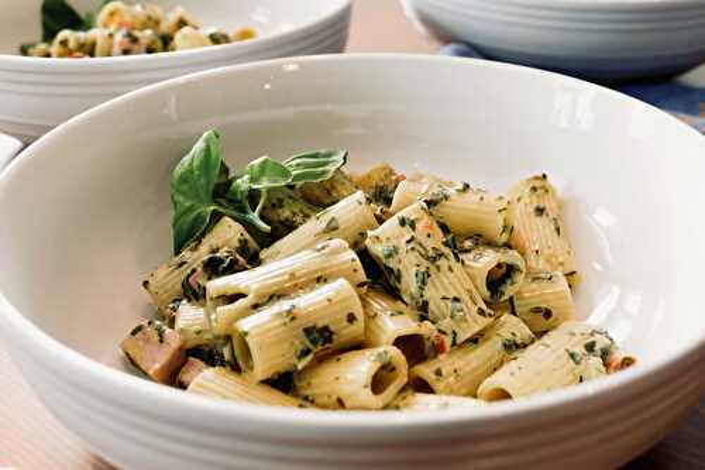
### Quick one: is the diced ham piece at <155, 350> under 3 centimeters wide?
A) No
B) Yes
B) Yes

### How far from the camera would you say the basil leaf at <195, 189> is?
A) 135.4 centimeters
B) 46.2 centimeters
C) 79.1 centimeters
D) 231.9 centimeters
B) 46.2 centimeters

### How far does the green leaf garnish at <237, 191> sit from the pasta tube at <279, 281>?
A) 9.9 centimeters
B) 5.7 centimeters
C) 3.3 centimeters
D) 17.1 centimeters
B) 5.7 centimeters

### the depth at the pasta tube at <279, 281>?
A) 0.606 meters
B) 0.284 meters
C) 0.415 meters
C) 0.415 meters

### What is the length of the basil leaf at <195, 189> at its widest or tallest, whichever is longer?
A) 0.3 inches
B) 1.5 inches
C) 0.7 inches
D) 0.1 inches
B) 1.5 inches

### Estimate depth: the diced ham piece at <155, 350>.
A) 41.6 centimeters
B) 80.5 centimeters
A) 41.6 centimeters

